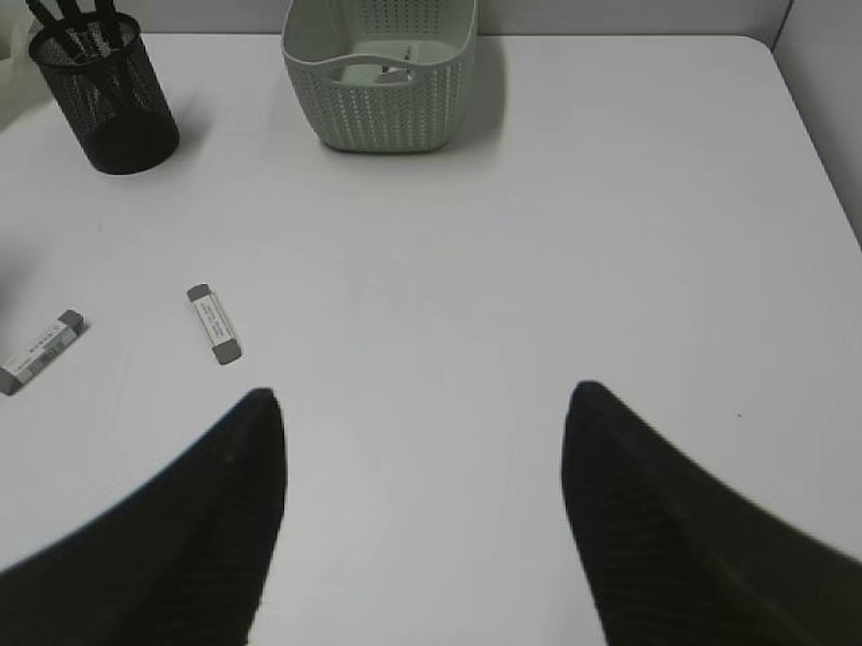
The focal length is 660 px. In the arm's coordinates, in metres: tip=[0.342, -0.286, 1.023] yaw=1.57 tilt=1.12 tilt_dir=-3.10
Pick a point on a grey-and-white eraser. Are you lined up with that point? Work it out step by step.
Grey-and-white eraser: at (222, 339)
Going straight down, the gripper lands: below the image
Offset right in the image ≈ -0.144 m
Offset up in the image ≈ 0.197 m
Image right, in the arm's axes = (cos(yaw), sin(yaw)) = (cos(1.57), sin(1.57)) = (0.001, 1.000)
Image up, in the arm's axes = (-sin(yaw), cos(yaw)) = (-1.000, 0.001)
Move = offset right × image right + offset up × image up = -0.144 × (0.001, 1.000) + 0.197 × (-1.000, 0.001) = (-0.197, -0.144) m
New position = tip + move = (0.342, -0.286) + (-0.197, -0.144) = (0.145, -0.430) m
Distance to move = √((-0.197)² + (-0.144)²) = 0.244 m
Lined up (within 0.02 m)? 0.244 ≥ 0.02, so no
